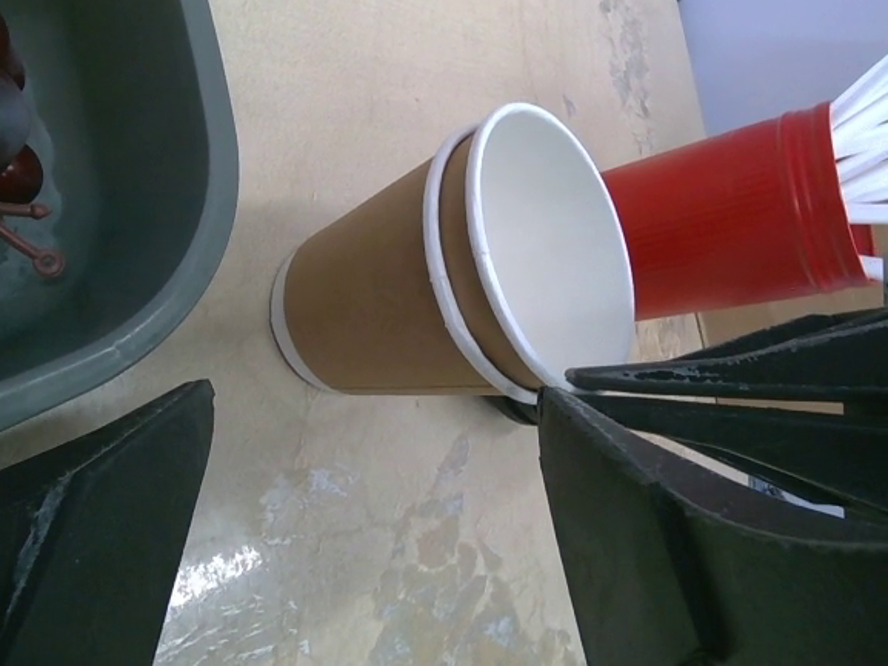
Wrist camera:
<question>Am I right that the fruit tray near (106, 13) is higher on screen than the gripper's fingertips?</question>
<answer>Yes.</answer>
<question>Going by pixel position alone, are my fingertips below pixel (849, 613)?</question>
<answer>No.</answer>
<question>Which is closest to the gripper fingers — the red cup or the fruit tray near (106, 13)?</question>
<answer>The fruit tray.</answer>
